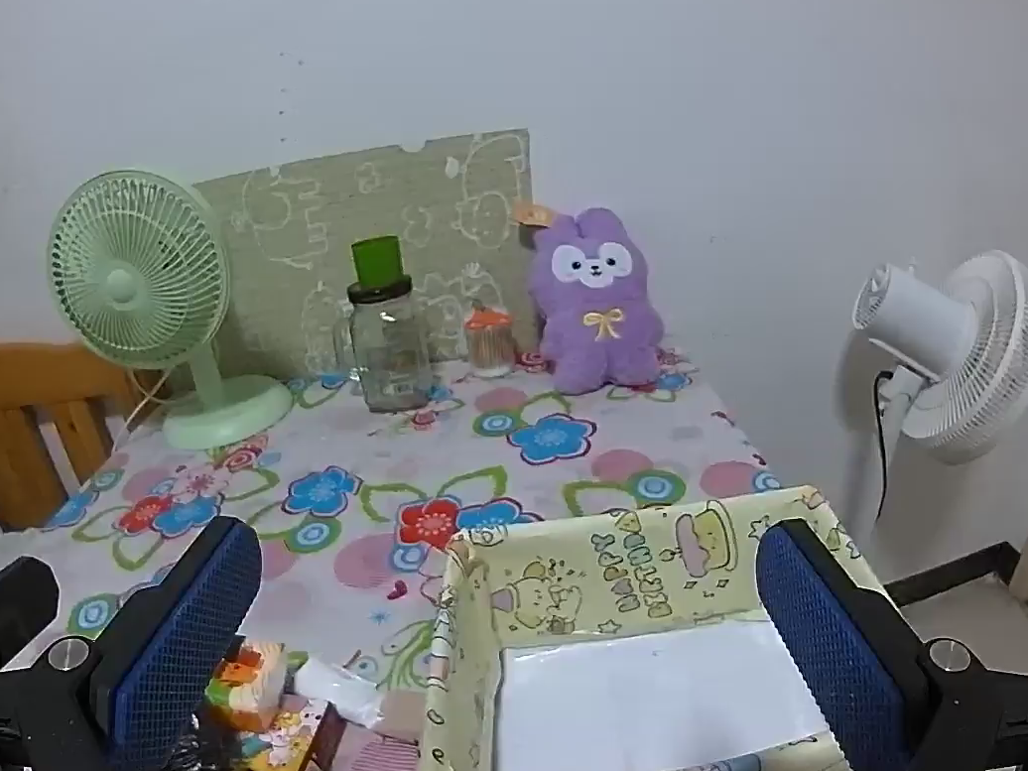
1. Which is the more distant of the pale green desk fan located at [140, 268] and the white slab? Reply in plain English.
The pale green desk fan, by depth.
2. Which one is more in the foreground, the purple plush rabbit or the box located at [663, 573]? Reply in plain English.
That's the box.
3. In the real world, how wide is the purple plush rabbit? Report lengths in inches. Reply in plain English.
About 4.7 inches across.
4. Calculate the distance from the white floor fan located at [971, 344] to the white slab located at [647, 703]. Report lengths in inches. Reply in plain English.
Somewhere around 24.3 inches.
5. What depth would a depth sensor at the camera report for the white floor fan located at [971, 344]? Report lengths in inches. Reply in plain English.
The white floor fan located at [971, 344] sits about 23.2 inches away.
